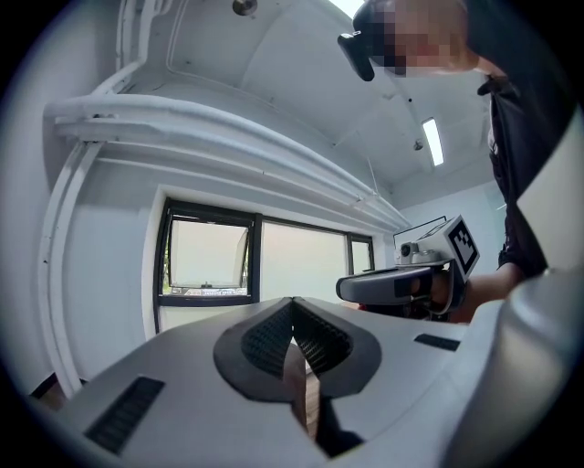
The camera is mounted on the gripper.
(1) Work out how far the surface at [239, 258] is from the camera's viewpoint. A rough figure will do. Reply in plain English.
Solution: I'd estimate 1.5m.
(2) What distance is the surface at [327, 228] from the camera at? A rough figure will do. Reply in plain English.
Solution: About 2.1m from the camera.
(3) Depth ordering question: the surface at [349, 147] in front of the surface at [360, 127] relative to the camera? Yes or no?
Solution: no
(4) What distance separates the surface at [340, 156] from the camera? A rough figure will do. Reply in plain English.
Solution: It's roughly 2.1m from the lens.
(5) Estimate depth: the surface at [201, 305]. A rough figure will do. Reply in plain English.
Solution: Somewhere near 1.0m.
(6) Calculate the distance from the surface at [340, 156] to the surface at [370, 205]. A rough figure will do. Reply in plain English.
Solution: About 1.0m.
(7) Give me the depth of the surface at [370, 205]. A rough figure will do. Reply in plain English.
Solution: I'd say 1.8m.
